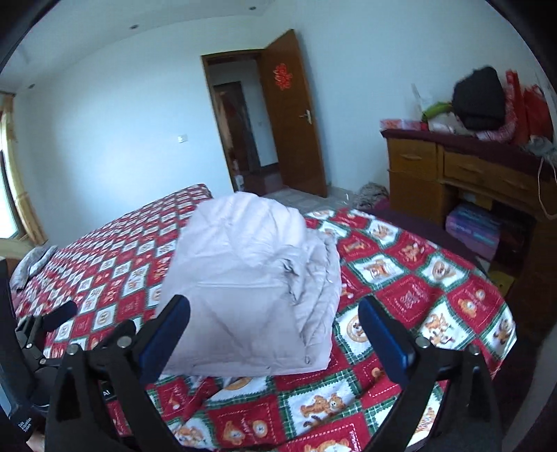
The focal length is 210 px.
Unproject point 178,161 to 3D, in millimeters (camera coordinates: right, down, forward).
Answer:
(-1110, -859, 2256)

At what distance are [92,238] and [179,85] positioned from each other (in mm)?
2014

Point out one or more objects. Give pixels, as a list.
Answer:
- wooden desk [463, 174]

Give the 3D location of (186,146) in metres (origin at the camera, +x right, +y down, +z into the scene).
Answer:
(-1.019, -1.037, 2.243)

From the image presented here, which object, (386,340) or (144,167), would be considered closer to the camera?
(386,340)

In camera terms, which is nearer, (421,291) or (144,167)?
(421,291)

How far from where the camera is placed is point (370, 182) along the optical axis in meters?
1.847

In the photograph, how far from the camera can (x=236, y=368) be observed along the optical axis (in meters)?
0.167

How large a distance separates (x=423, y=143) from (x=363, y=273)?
81.2cm

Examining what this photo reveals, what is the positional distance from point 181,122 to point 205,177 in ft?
2.475

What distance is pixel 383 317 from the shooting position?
0.090 m

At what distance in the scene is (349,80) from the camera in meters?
1.477

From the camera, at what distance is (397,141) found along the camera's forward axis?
33.05 inches

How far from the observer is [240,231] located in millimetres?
303

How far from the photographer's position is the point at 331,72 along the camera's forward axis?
5.230 ft

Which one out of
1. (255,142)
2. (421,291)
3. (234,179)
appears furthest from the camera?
(255,142)

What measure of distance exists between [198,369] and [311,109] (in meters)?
2.326

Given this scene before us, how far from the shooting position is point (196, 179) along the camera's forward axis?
2415 mm
